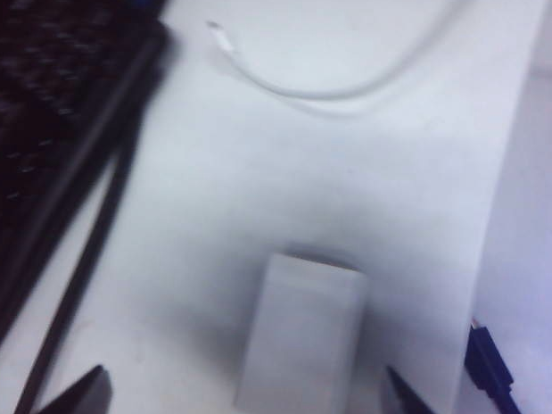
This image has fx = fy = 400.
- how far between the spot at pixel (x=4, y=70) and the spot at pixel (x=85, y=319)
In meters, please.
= 0.180
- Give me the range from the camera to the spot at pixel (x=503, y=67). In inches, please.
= 7.9
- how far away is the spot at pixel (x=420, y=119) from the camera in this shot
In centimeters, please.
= 20.6
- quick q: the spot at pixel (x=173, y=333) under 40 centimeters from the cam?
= yes
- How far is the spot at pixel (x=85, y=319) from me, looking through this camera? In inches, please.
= 9.8
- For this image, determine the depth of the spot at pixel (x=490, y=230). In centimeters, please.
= 22.9
